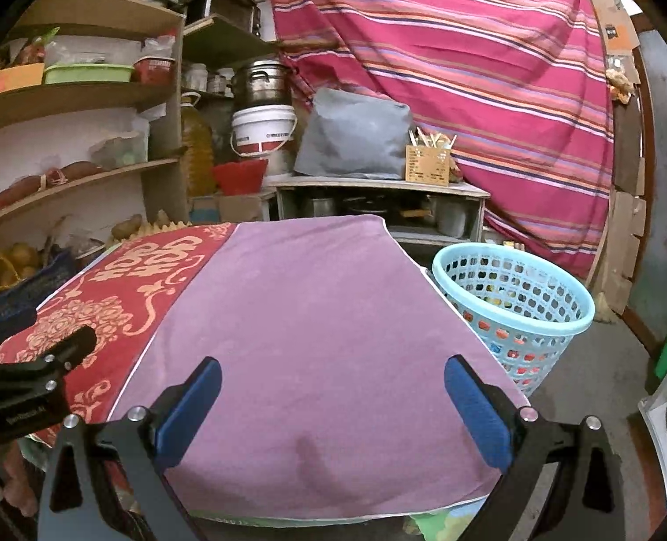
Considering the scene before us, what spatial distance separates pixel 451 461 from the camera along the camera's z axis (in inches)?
4.85

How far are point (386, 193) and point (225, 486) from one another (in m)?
1.061

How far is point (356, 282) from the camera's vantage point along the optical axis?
1.126 ft

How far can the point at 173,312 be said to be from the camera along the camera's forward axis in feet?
0.938

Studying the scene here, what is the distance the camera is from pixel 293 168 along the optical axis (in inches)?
46.28

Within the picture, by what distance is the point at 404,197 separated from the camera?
1.038 metres

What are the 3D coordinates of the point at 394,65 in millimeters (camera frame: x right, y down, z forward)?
(274, -922, 941)

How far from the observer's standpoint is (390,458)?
0.132 meters

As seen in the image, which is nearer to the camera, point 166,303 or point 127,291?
point 166,303

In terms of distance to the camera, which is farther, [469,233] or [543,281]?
[469,233]

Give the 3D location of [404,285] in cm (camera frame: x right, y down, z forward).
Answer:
(8.8, 1.8, 32.9)

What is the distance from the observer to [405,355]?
21.6 cm

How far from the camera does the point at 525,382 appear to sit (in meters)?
0.260

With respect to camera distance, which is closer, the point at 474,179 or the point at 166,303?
the point at 166,303

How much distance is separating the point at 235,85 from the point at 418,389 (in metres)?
1.303

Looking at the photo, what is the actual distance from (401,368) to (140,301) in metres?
0.340

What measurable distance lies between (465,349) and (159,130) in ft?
3.837
